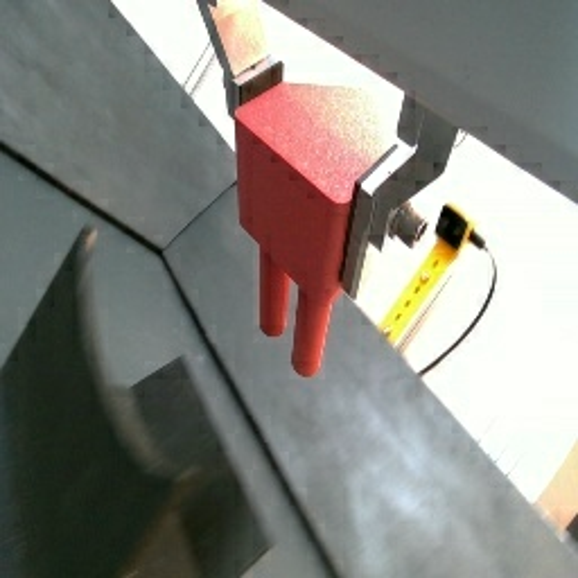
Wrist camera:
Estimate the camera's range to the point at <364, 120>. Approximately 13.2 centimeters
Estimate the camera's range to the point at <193, 355>. Approximately 37.8 centimeters
Estimate the camera's range to the point at <405, 412>. Approximately 38.9 centimeters
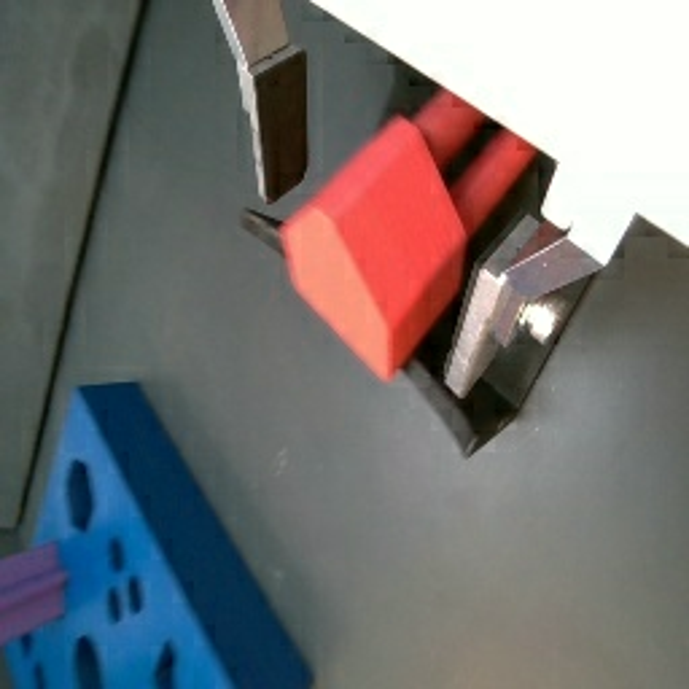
Estimate the camera's range to the point at <160, 181>. Approximately 34.0 centimeters
Estimate the camera's range to the point at <453, 663>. Approximately 20.9 centimeters
Estimate the camera's range to the point at <386, 351>. Approximately 14.0 centimeters
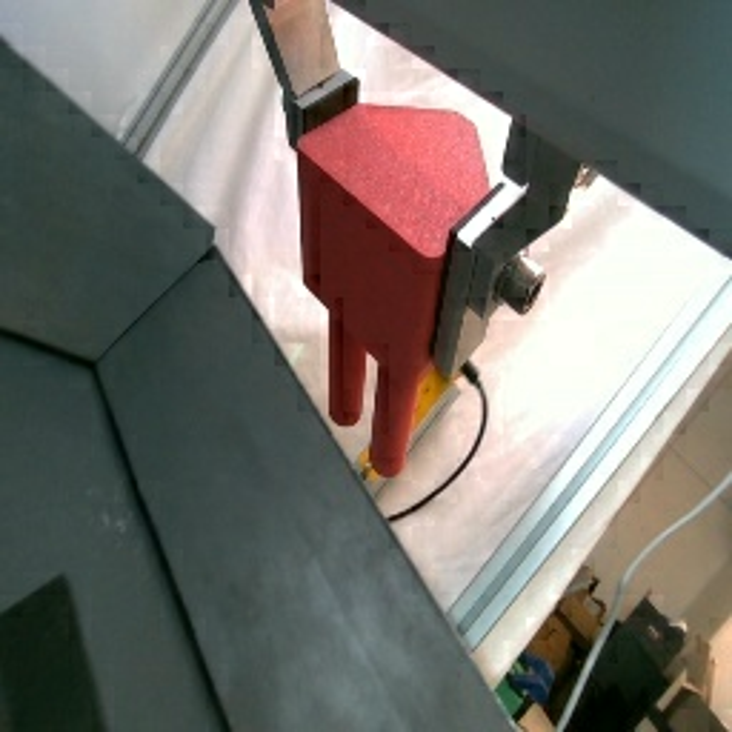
Estimate the camera's range to the point at <538, 590>. Approximately 48.2 centimeters
Estimate the camera's range to the point at <284, 504>. Approximately 46.9 centimeters
Estimate the camera's range to the point at <370, 227>. Approximately 11.6 centimeters
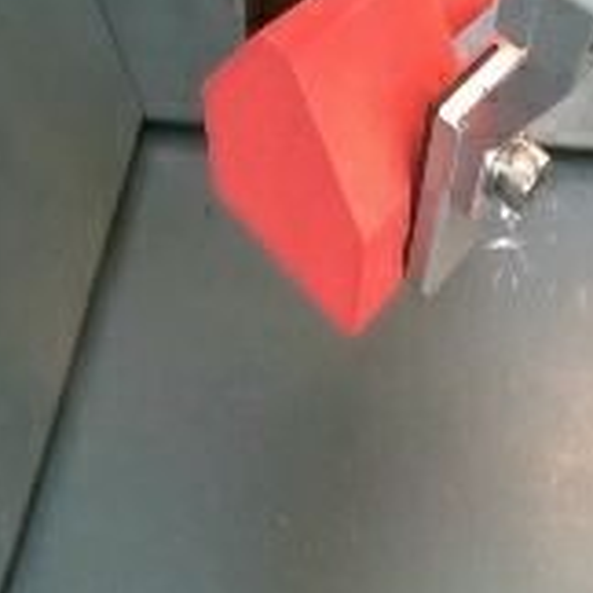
Estimate the camera's range to the point at <206, 342>. Approximately 23.5 centimeters
Estimate the camera's range to the point at <250, 5>. Approximately 15.3 centimeters
Estimate the camera's range to the point at <71, 214>. Approximately 24.1 centimeters
